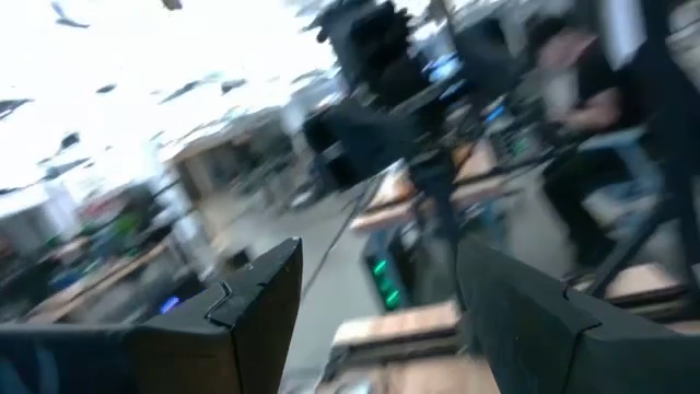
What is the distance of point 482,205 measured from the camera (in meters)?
1.832

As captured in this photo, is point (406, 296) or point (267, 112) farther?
point (267, 112)

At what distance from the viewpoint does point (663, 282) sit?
72.9cm

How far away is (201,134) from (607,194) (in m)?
4.061

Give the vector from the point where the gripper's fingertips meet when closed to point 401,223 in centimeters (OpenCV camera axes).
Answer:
(24.1, 9.9, 168.2)

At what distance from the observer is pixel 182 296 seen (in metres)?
3.612

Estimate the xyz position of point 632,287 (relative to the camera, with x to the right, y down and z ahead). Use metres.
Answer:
(0.599, 0.186, 0.749)

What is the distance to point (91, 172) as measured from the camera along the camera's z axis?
3.624 m

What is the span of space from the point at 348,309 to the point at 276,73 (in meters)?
3.045

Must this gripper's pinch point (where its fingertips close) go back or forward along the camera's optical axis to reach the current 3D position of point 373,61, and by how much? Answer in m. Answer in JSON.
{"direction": "forward", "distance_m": 0.183}

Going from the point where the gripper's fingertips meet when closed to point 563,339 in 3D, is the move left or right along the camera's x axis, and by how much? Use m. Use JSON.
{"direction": "right", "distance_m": 0.027}

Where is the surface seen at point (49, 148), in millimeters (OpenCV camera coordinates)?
(-2967, -511, 3439)

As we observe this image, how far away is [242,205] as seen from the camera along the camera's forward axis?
181.55 inches

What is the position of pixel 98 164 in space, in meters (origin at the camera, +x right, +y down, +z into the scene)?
(-2.656, -0.374, 3.683)

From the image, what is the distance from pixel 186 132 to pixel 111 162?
2.752 feet

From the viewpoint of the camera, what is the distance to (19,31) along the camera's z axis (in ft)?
10.650

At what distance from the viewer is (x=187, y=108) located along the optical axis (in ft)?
13.487

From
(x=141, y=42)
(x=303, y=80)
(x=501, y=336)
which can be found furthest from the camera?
(x=303, y=80)

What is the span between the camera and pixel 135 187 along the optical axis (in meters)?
3.860

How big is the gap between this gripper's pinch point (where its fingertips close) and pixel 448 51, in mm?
242

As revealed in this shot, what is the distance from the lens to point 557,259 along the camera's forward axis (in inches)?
94.47

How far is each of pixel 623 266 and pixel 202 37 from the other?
444.2 cm

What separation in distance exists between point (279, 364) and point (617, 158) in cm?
280.7

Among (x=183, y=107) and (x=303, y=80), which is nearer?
(x=183, y=107)

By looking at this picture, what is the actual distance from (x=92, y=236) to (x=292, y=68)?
2.902 metres

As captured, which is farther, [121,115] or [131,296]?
[121,115]

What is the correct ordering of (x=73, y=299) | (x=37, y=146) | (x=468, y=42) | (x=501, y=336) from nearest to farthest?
(x=501, y=336), (x=468, y=42), (x=73, y=299), (x=37, y=146)
